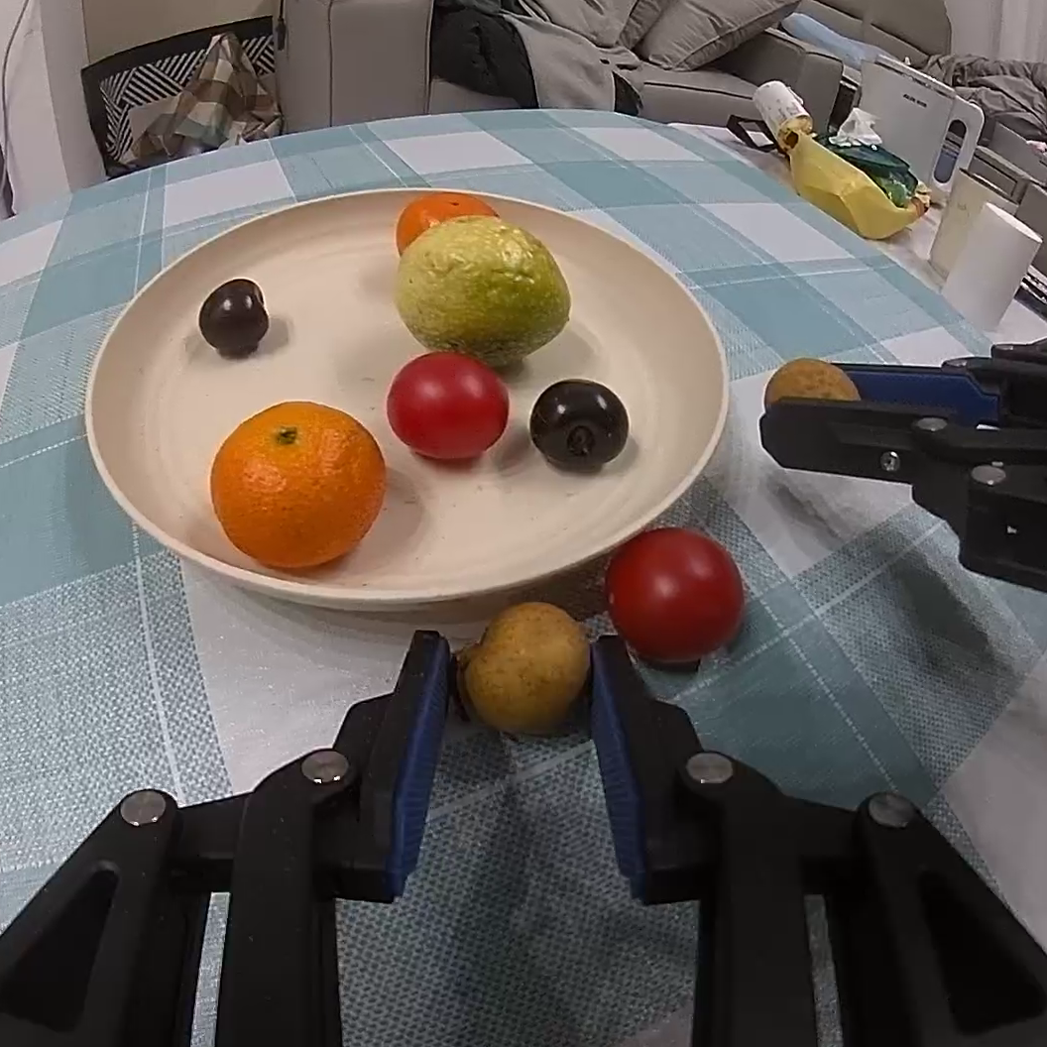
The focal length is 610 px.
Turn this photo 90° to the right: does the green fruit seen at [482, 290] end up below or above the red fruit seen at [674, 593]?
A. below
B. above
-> B
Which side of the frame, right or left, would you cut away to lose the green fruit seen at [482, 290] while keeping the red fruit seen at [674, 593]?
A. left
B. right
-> A
